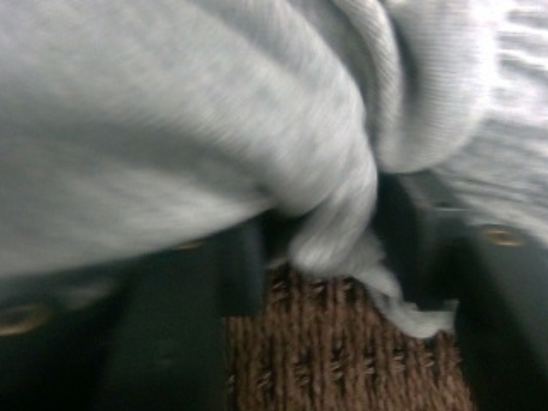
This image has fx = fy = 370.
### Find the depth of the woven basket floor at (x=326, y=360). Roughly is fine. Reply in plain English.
The distance from the camera to the woven basket floor at (x=326, y=360) is 11cm.

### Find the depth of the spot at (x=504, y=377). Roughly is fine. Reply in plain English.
The distance from the camera to the spot at (x=504, y=377) is 6cm.

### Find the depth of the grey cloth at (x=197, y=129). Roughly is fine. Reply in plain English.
The distance from the camera to the grey cloth at (x=197, y=129) is 8cm.

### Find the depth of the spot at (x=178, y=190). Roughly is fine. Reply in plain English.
The distance from the camera to the spot at (x=178, y=190) is 8cm.

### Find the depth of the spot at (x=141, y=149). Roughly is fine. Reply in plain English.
The distance from the camera to the spot at (x=141, y=149) is 8cm.

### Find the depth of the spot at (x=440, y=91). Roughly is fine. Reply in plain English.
The distance from the camera to the spot at (x=440, y=91) is 9cm.

